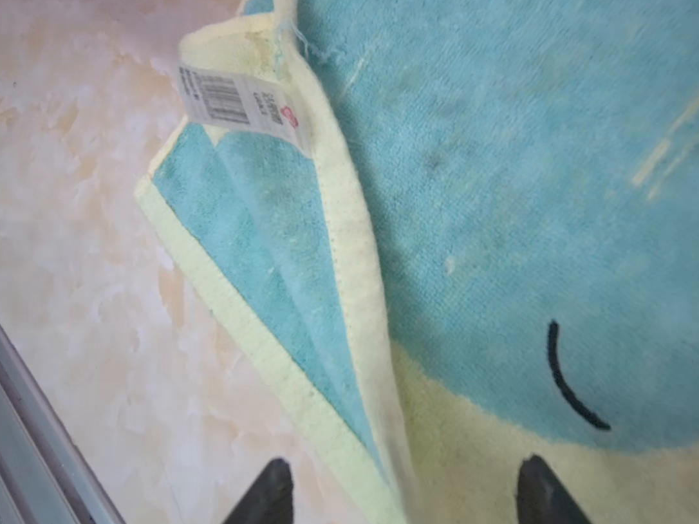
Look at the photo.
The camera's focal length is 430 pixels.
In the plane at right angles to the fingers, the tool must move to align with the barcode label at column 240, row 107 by 55 millimeters left and 56 millimeters up.
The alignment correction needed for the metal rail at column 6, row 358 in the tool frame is 219 millimeters left and 80 millimeters down.
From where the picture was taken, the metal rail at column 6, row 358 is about 243 millimeters away.
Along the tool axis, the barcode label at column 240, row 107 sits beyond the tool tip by 96 millimeters.
